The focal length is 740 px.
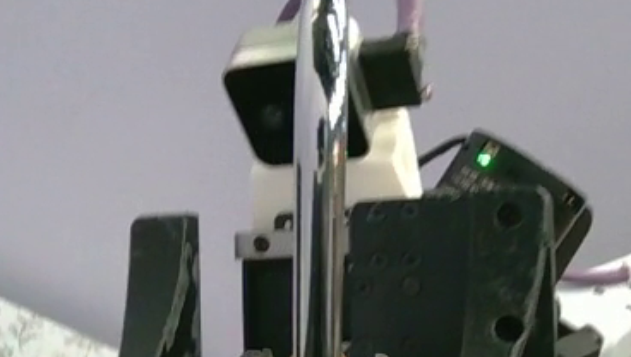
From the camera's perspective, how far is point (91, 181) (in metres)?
0.867

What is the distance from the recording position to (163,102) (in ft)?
2.727

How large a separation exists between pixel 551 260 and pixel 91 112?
0.733 m

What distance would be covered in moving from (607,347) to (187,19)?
58.9cm

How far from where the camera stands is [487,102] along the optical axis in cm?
74.6

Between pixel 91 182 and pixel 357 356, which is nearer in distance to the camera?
pixel 357 356

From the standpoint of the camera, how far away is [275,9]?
78.6 cm

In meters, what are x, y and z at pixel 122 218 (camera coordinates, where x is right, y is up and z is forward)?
(-0.225, -0.048, 0.866)

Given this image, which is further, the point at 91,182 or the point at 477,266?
the point at 91,182

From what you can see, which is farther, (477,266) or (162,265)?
(162,265)

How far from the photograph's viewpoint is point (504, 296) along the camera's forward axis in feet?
0.625

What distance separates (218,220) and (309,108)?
2.419ft

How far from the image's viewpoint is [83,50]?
84.3 centimetres

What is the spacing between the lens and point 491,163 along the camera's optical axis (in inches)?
11.51

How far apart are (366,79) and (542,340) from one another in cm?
9.5

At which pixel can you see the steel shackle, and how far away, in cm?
(323,201), 10.8 cm

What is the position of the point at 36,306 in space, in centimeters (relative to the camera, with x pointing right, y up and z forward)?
(-34.9, -16.0, 91.2)

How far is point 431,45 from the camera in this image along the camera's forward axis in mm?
752
